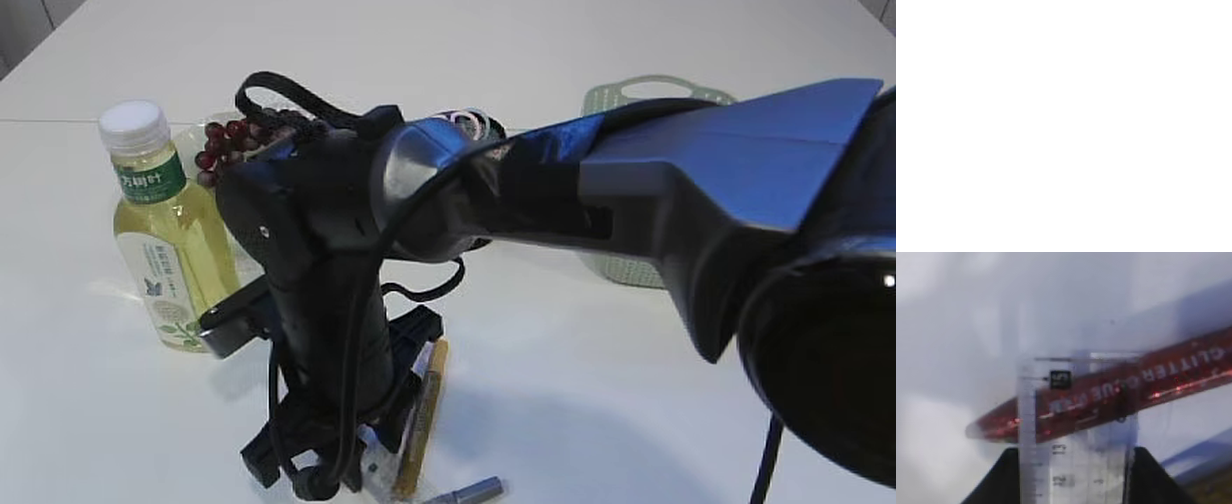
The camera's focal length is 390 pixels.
Between the spot at pixel (908,468) and the red glitter glue at pixel (1196,363), the lens is nearest to the red glitter glue at pixel (1196,363).
From the lens, the spot at pixel (1092,349) is about 107 mm away.
The range from the camera to the spot at pixel (1093,253) is 97 mm.
The image puts the spot at pixel (1076,395) at a depth of 102 mm.
From the viewpoint of this photo, the spot at pixel (1194,263) is 98 mm away.
The distance from the camera to the spot at pixel (1211,393) is 113 mm.
